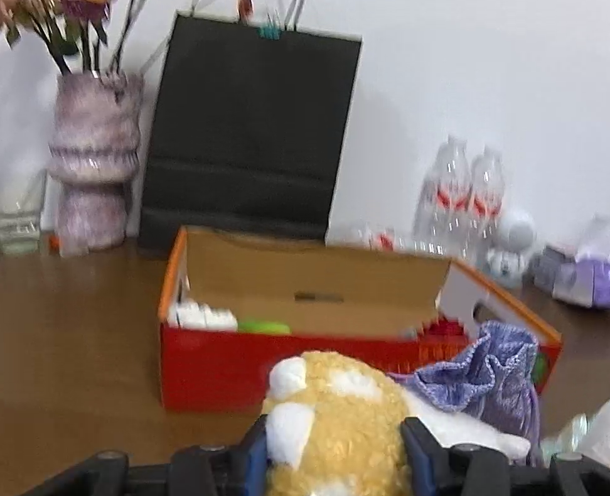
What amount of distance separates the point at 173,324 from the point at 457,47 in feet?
2.177

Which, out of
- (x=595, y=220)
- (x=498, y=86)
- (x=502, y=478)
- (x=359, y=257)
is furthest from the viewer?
(x=498, y=86)

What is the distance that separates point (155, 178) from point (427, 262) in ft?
1.198

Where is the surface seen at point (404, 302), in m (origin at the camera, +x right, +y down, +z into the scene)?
(0.124, 0.068, 0.574)

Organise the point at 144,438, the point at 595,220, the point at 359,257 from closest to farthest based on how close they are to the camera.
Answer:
the point at 144,438, the point at 359,257, the point at 595,220

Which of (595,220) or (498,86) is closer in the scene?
(595,220)

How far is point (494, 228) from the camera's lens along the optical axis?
29.87 inches

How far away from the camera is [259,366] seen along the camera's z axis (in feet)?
1.017

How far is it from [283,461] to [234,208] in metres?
0.520

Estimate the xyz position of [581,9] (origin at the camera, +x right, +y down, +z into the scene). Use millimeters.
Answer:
(513, -484, 706)

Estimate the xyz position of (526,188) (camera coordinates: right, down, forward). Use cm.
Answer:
(40.7, -12.0, 80.0)

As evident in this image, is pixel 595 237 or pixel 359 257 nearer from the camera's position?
pixel 359 257

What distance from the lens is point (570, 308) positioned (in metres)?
0.703

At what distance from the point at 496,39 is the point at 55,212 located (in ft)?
2.536

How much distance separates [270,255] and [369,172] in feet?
0.993

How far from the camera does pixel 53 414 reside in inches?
11.00

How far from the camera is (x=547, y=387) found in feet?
1.391

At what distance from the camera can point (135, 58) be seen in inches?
25.50

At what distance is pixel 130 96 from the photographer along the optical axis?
0.577 meters

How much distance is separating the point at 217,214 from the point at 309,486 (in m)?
0.530

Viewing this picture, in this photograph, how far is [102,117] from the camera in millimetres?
555

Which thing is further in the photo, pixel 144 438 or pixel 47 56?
pixel 47 56

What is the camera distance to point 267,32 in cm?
57.7
